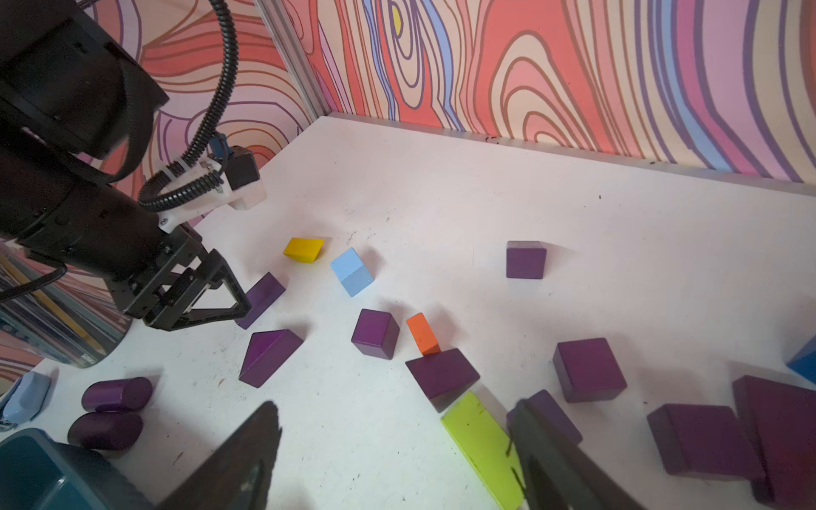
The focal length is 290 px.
To centre the cube at (590, 376) in the next shot, should the wrist yaw left or right?
=> right
After turning this image a quarter turn counterclockwise, is the purple block at (273, 346) above or below the cube at (590, 376)?
=> below
If a radar at the camera scanned the scene, which of the cube at (590, 376) or the purple block at (273, 346) would give the longer echo delay?
=> the purple block
